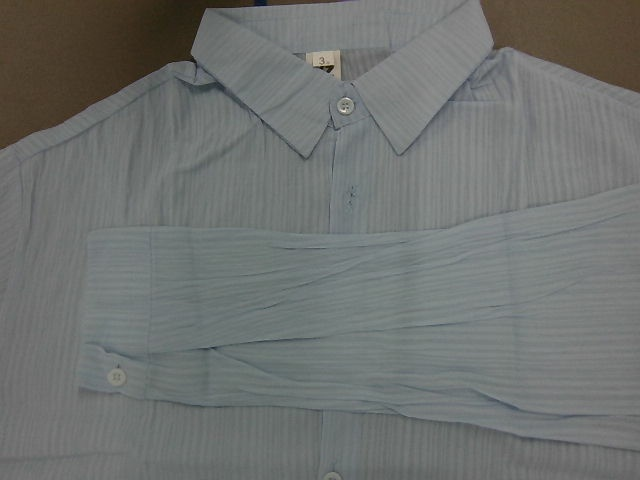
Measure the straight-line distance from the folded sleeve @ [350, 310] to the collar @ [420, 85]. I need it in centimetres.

The distance is about 16.6 centimetres.

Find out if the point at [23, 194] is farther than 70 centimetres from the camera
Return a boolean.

false

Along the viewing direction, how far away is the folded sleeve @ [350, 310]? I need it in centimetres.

Maybe 31.6 centimetres.

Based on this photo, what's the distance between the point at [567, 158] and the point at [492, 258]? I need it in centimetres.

It's about 8.7 centimetres.

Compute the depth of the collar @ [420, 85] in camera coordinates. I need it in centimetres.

I'd say 32.7 centimetres.

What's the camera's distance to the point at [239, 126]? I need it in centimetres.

Maybe 34.2 centimetres.

